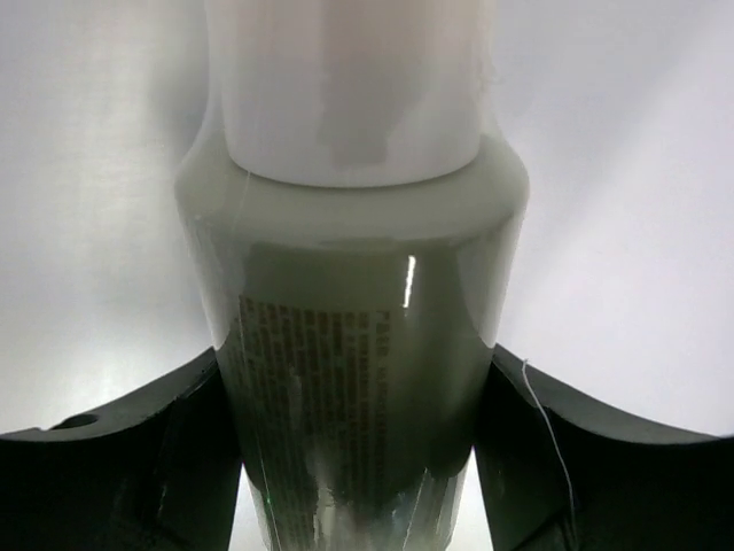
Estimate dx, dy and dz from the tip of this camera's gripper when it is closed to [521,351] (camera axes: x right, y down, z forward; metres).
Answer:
(0.069, 0.012, 0.047)

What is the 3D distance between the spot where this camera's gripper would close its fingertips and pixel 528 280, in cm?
7.2

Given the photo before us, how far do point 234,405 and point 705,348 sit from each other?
242 mm

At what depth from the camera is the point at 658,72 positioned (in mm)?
143

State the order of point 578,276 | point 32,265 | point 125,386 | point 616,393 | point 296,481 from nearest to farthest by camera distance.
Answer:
point 296,481 → point 32,265 → point 125,386 → point 578,276 → point 616,393

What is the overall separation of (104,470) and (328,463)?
4.2 centimetres

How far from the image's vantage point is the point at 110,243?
0.130m

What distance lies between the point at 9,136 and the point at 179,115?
0.135 ft

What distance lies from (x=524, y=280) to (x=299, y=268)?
0.131 m

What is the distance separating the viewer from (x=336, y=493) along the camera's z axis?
93mm

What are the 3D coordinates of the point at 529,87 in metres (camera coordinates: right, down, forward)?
(0.049, -0.058, 0.135)

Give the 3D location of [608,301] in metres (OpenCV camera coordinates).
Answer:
(0.104, 0.009, 0.193)

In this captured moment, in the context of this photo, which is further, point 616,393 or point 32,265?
point 616,393

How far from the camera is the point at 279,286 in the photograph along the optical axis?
68mm

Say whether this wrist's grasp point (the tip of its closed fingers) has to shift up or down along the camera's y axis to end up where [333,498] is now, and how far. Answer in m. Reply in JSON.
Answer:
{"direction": "down", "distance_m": 0.027}

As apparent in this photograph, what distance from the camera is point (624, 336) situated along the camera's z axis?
8.20 inches

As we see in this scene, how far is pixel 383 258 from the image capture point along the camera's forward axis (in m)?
0.065

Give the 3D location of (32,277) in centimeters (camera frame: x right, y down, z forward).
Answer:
(-9.9, -0.1, 13.0)

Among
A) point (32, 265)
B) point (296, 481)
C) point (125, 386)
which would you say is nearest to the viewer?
point (296, 481)

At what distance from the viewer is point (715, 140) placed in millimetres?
162

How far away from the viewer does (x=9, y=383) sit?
0.146 metres

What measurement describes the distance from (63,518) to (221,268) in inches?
1.51

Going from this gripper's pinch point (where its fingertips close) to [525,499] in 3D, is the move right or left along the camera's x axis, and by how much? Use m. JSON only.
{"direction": "right", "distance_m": 0.032}

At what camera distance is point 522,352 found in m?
0.197

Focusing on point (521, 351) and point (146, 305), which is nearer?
point (146, 305)

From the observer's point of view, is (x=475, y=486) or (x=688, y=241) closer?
(x=688, y=241)

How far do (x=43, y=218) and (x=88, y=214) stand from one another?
1.2cm
